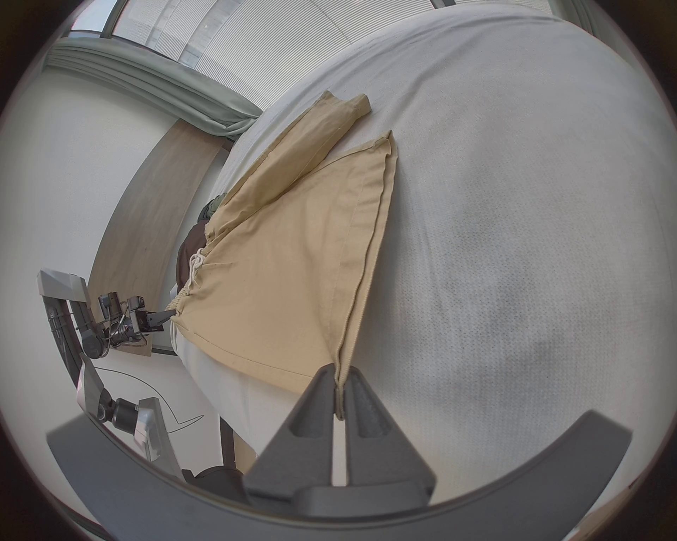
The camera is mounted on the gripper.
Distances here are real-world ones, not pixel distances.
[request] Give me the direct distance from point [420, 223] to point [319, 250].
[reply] About 8.9 centimeters.
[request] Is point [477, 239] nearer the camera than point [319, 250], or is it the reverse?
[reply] Looks like point [477, 239].
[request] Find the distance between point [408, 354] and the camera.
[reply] About 10.8 centimeters.
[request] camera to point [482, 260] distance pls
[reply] That's 9.4 centimeters.
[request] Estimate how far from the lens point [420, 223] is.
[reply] It's about 12.7 centimeters away.
